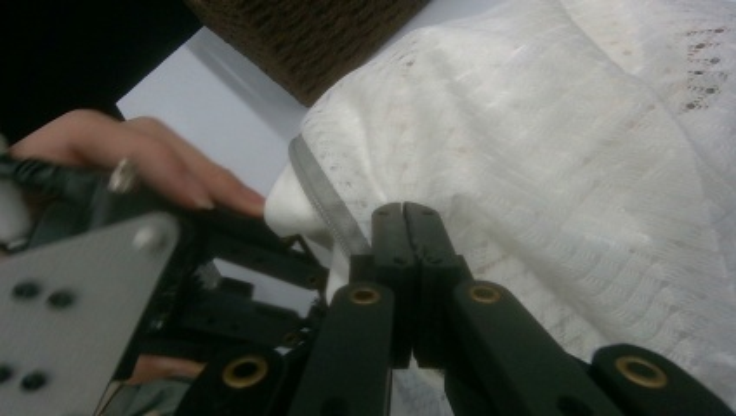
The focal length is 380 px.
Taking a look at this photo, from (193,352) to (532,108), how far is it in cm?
16.0

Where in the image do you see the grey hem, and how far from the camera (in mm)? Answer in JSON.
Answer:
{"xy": [322, 195], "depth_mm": 122}

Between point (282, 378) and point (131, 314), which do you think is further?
point (131, 314)

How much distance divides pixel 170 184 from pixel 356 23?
0.245 metres

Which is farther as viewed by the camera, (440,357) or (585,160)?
(585,160)

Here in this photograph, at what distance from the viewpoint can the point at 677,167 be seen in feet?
0.404

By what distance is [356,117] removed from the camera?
5.57 inches

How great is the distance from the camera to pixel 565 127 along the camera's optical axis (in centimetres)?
13.4

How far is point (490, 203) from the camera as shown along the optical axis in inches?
4.60

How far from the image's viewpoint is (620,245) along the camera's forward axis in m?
0.115

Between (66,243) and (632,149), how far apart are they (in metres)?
0.167

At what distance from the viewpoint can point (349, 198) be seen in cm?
11.9

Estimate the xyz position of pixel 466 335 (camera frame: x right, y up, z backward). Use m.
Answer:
(0.017, -0.022, -0.064)

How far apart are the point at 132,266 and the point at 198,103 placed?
14.45 inches

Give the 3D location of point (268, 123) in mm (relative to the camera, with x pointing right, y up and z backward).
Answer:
(-94, 80, -358)

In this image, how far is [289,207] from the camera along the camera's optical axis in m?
0.136

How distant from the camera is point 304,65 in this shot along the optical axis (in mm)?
315

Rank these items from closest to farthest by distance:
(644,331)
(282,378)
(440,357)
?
(282,378)
(440,357)
(644,331)

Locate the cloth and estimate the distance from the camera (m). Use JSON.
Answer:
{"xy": [565, 156], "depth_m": 0.130}
